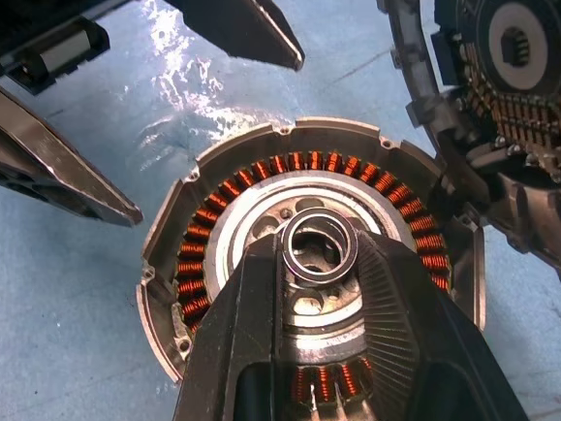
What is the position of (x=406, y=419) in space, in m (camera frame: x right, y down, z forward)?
(0.021, 0.035, 0.065)

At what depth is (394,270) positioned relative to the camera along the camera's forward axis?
7.8 cm

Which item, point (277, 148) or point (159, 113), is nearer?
point (277, 148)

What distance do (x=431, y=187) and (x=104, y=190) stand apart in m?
0.088

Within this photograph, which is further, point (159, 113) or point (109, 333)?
point (159, 113)

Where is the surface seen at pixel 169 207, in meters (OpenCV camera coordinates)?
(-0.033, -0.001, 0.113)

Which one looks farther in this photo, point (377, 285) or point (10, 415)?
point (10, 415)

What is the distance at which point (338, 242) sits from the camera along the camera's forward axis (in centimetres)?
10.2

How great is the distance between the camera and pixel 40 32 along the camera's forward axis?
11.7cm

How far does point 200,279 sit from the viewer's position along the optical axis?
11.0 cm

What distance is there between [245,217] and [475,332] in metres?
0.069

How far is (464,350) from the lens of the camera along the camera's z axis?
62mm

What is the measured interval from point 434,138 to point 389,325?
0.176 feet

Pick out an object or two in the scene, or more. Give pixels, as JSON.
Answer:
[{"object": "small silver ring", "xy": [319, 245]}]

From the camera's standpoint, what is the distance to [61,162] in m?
0.085

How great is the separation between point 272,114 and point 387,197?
0.079 m

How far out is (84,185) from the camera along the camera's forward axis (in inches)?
3.41

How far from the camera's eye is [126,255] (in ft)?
0.472
